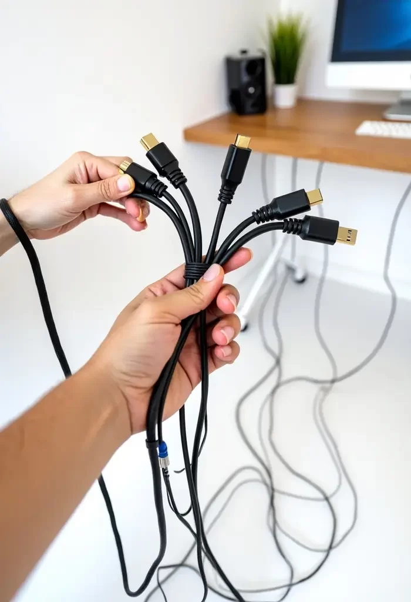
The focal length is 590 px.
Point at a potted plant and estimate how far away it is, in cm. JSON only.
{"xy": [286, 56], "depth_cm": 164.1}
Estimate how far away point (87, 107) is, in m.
1.20
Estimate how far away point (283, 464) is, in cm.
137.8
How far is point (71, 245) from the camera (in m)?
1.24
